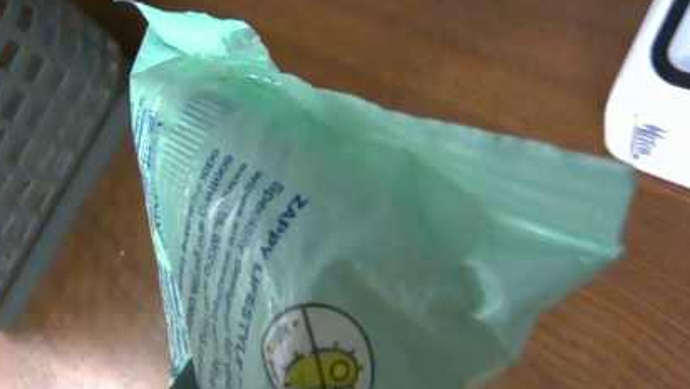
**Question:** Identify whichever of pixel <375, 379> and pixel <84, 156> lies farther from the camera.
**Answer:** Pixel <84, 156> is farther.

**Question:** What distance is pixel <533, 36> from the camera at? Use millimetres.
**Answer:** Roughly 355 mm from the viewpoint.

**Question:** How far is pixel <617, 270> from where the picture was taken? Use millimetres.
**Answer:** 301 mm from the camera.

